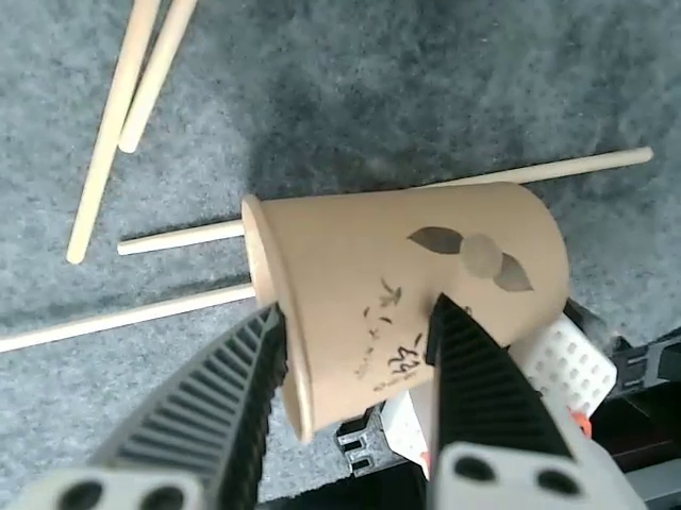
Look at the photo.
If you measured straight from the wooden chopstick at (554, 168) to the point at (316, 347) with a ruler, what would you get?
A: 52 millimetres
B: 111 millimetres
B
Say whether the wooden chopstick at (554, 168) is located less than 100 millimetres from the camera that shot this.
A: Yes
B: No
B
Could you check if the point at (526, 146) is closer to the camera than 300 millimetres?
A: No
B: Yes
B
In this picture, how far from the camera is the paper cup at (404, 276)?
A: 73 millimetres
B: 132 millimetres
B
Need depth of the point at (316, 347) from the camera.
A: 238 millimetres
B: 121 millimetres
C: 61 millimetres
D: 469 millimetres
B
